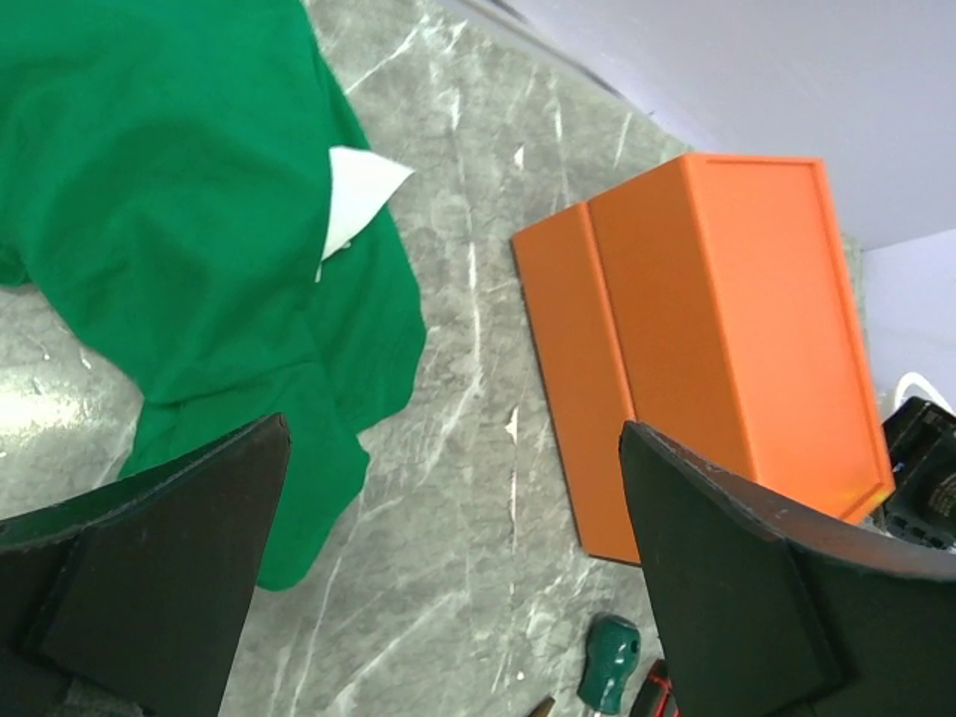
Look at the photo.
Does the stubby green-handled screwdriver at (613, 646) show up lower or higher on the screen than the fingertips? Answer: The stubby green-handled screwdriver at (613, 646) is lower in the camera image.
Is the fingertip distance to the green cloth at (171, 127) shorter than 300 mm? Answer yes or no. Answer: yes
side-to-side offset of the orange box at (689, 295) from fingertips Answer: The TCP must translate sideways to align with the orange box at (689, 295), by 11.7 cm to the right.
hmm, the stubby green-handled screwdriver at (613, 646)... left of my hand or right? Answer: The side of the gripper that the stubby green-handled screwdriver at (613, 646) is on is the right.
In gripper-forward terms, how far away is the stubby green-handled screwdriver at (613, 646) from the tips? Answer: The fingertips would draw level with the stubby green-handled screwdriver at (613, 646) after a forward move of 2.2 cm.
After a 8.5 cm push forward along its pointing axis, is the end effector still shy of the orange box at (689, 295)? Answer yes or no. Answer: yes
